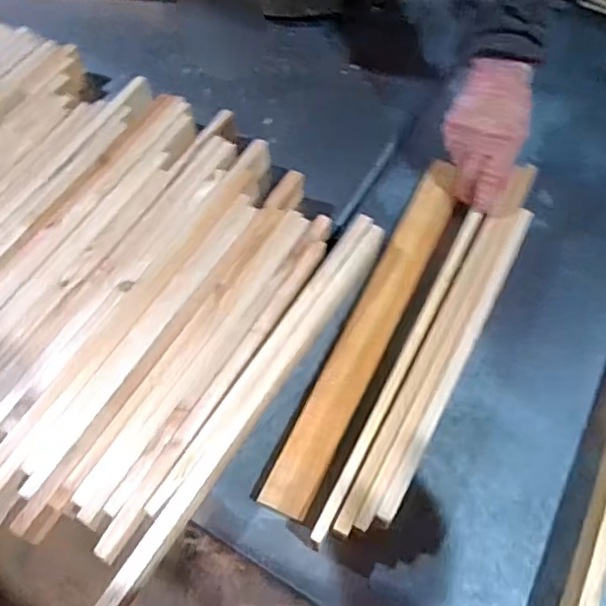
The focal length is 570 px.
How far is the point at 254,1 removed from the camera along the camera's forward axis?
0.918m

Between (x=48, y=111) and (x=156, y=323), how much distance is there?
37.4 centimetres

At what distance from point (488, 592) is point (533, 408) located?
20.2cm

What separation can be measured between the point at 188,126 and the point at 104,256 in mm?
231

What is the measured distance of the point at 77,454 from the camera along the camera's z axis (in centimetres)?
56.5

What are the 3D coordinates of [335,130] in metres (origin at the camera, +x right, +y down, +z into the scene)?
(0.049, -0.259, 0.861)

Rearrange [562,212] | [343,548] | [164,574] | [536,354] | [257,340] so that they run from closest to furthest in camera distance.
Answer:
1. [343,548]
2. [257,340]
3. [536,354]
4. [562,212]
5. [164,574]

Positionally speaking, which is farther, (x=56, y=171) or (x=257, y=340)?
(x=56, y=171)

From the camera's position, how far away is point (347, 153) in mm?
841

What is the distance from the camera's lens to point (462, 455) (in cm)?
61.1

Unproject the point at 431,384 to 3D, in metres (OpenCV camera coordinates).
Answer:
(0.134, 0.086, 0.600)

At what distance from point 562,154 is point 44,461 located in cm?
78.5

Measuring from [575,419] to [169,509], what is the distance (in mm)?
443

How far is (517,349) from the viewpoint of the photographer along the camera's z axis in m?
0.685

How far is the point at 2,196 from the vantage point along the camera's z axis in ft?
2.355

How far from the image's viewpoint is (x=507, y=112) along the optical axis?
0.689m

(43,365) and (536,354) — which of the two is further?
(536,354)

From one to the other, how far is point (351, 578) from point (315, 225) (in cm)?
39.1

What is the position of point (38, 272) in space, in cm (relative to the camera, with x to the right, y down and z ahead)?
(-30.7, -3.5, 66.4)

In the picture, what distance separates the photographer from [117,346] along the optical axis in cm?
62.3

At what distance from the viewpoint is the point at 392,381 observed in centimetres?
60.3

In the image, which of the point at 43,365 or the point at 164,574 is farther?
the point at 164,574

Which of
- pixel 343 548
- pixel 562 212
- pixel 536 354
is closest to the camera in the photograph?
pixel 343 548
